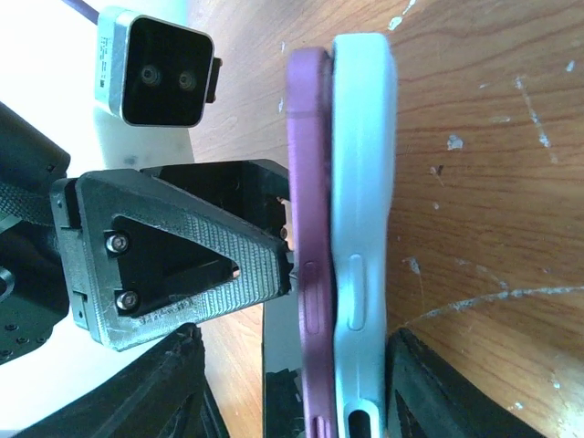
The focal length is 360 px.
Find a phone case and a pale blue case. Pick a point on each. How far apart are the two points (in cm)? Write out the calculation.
Phone case: at (308, 73), depth ≈ 7.3 cm
Pale blue case: at (366, 75), depth ≈ 7.2 cm
Gap across the image ≈ 1.2 cm
Depth gap = 7.3 − 7.2 = 0.1 cm
Distance = √(gap across the image² + depth gap²) = √(1.2² + 0.1²) = 1.2 cm
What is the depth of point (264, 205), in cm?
18.2
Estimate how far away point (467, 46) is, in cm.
11.1
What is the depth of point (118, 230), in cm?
12.6
